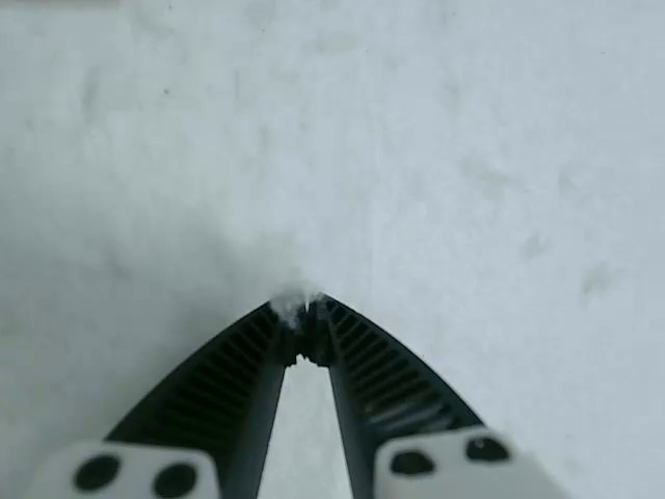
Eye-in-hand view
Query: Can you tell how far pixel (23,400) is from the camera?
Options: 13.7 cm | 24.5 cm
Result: 13.7 cm
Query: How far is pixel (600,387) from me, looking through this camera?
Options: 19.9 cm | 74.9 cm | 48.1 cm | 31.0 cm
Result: 19.9 cm
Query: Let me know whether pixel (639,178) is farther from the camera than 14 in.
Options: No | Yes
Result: No
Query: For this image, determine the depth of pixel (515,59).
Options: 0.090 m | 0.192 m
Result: 0.192 m
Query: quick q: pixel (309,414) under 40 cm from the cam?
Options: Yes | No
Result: Yes
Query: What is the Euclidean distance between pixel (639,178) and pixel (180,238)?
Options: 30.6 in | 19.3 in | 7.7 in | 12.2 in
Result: 7.7 in
